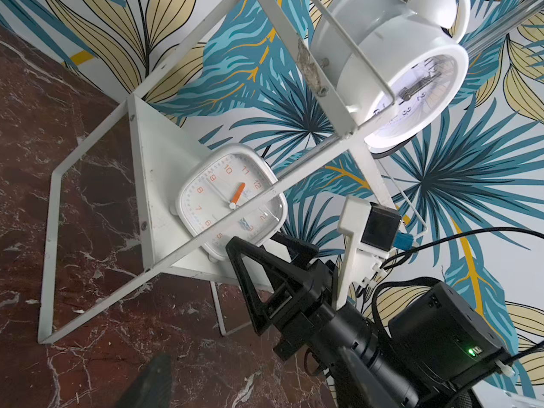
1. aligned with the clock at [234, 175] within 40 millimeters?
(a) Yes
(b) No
(a) Yes
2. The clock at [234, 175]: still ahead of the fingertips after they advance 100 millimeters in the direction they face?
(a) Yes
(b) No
(a) Yes
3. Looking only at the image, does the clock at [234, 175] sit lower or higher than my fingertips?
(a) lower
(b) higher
(b) higher
